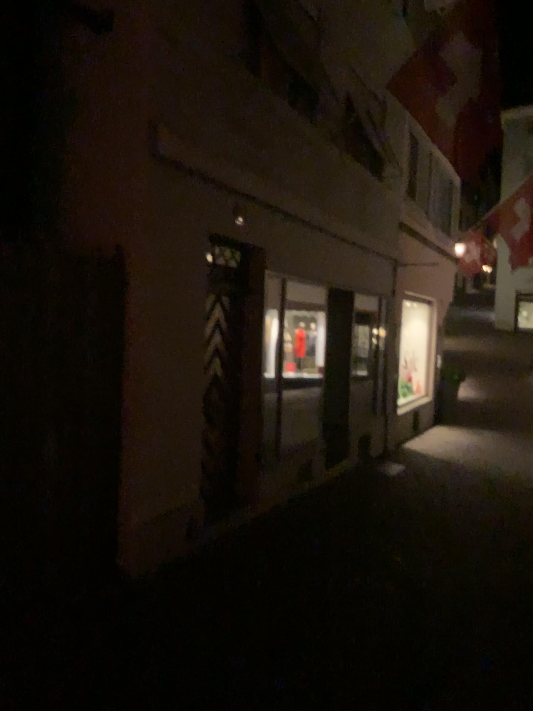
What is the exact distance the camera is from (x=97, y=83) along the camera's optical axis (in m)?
4.02

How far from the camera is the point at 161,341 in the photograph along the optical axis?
4.13 m

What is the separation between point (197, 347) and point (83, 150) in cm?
161

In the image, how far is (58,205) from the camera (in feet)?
13.6

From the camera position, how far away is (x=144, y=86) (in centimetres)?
387

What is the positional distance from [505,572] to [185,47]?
14.9 feet

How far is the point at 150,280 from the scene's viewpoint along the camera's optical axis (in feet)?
13.0

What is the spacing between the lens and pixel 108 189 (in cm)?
400

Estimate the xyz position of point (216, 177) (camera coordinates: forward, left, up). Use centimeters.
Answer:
(457, 37, 130)

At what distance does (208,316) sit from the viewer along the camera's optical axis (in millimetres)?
4730

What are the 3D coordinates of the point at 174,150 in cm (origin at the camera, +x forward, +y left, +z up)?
(412, 62, 136)

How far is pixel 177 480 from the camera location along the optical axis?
14.6 feet

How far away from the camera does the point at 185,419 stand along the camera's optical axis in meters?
4.52

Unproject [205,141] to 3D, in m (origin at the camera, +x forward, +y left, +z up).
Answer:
(4.45, 0.45, 1.53)
